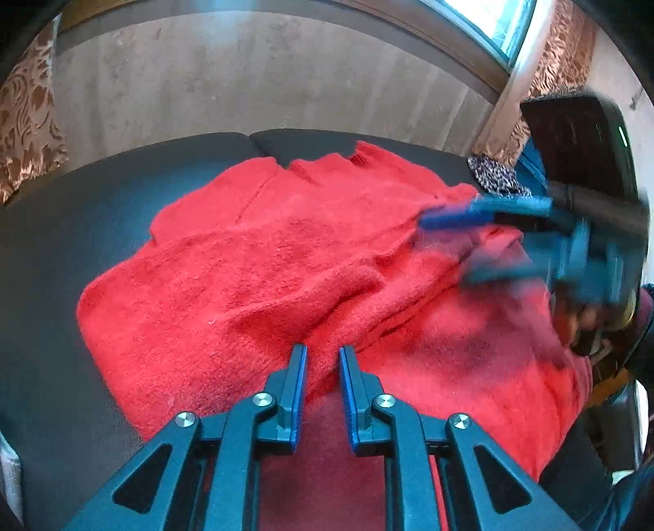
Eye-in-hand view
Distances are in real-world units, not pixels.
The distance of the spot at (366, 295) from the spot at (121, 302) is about 15.3cm.
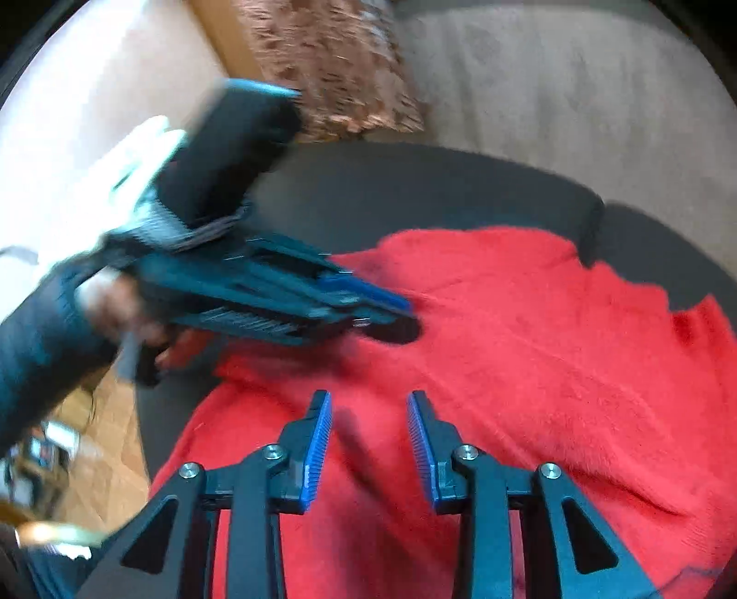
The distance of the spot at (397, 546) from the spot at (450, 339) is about 11.5cm.
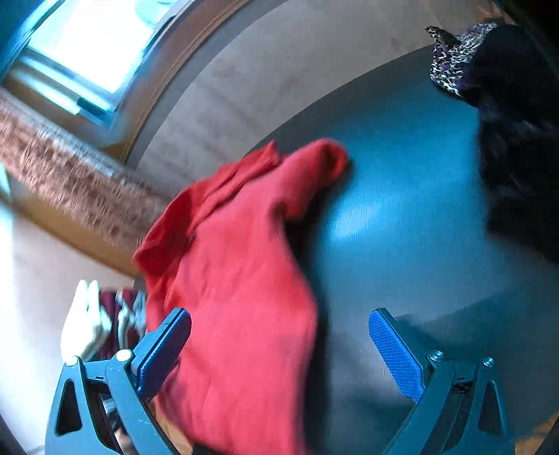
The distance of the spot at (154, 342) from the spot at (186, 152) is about 77.6cm.
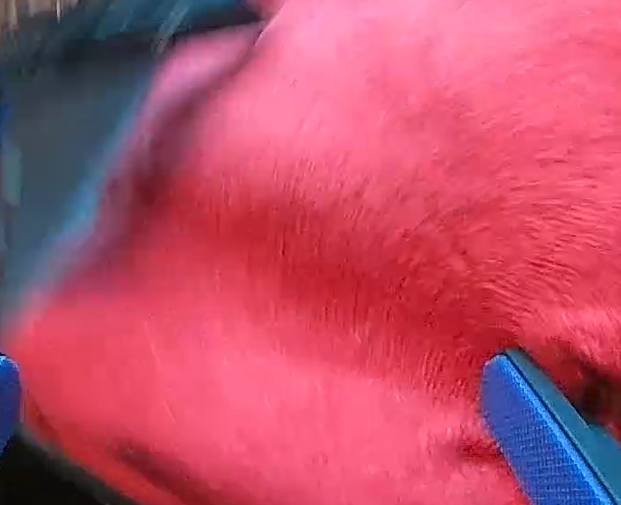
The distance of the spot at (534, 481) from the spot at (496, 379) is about 2.5cm.
